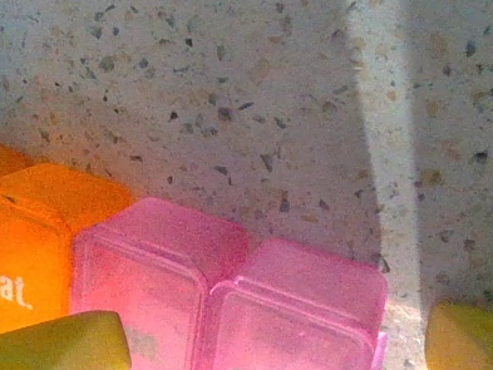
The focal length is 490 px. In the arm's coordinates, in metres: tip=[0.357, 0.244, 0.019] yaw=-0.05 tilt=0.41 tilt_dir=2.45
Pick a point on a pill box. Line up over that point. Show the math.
Pill box: pixel (149, 264)
Spot straight below the gripper: (271, 329)
Error right in the image ≈ -0.019 m
Error up in the image ≈ 0.016 m
Image right, in the arm's axes = (cos(yaw), sin(yaw)) = (cos(-0.05), sin(-0.05)) = (0.999, -0.050)
Image up, in the arm's axes = (-sin(yaw), cos(yaw)) = (0.050, 0.999)
Move = error right × image right + error up × image up = -0.019 × (0.999, -0.050) + 0.016 × (0.050, 0.999) = (-0.018, 0.017) m
Target = tip + move = (0.357, 0.244) + (-0.018, 0.017) = (0.339, 0.261) m
Distance to move = √((-0.018)² + 0.017²) = 0.025 m
Lined up already (within 0.02 m)? 0.025 ≥ 0.02, so no
